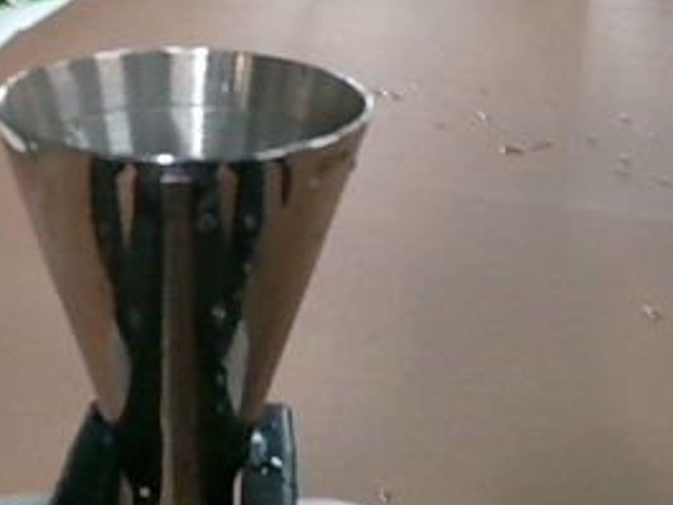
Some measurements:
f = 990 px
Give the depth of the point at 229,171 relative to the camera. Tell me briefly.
The point at 229,171 sits about 0.105 m away.
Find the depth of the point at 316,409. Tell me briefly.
Its depth is about 0.409 m.
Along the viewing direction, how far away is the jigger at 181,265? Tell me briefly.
0.109 m or so.
